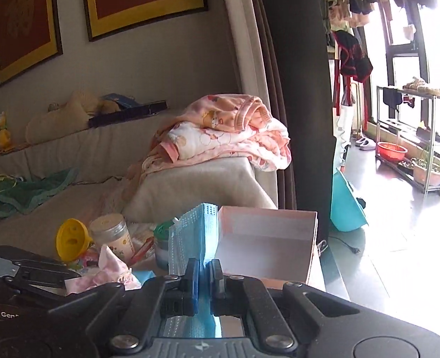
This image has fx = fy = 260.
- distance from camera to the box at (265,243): 49.7 cm
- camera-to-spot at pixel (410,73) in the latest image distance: 206.3 cm
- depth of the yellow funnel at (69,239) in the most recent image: 53.1 cm
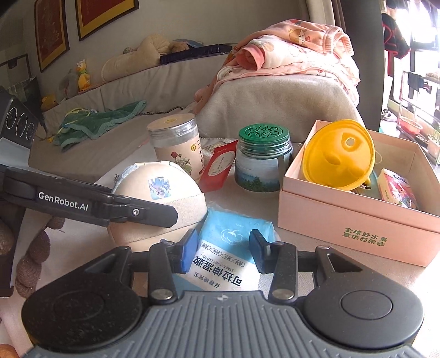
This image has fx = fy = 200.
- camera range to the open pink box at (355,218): 16.0 cm
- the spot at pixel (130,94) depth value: 107.8 cm
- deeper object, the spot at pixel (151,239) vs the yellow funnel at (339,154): the yellow funnel at (339,154)
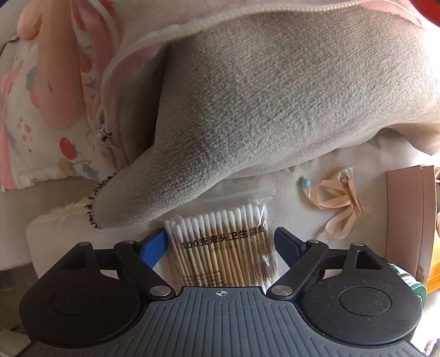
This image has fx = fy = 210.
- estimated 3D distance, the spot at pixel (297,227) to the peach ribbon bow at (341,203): 5.3 cm
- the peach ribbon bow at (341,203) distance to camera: 18.4 cm
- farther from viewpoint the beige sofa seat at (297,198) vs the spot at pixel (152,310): the beige sofa seat at (297,198)
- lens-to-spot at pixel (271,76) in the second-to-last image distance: 35.3 cm
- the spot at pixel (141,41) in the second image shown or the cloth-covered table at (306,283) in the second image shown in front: the cloth-covered table at (306,283) in the second image shown
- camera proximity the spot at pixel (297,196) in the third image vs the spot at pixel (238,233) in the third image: the spot at pixel (238,233) in the third image
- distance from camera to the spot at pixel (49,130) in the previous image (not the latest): 145.3 cm
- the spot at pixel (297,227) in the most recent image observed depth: 19.2 cm
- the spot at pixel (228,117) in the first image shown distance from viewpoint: 60.7 cm
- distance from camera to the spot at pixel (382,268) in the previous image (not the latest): 14.9 cm
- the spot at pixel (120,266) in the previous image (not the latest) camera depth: 6.8 cm
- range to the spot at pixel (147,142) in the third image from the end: 117.5 cm
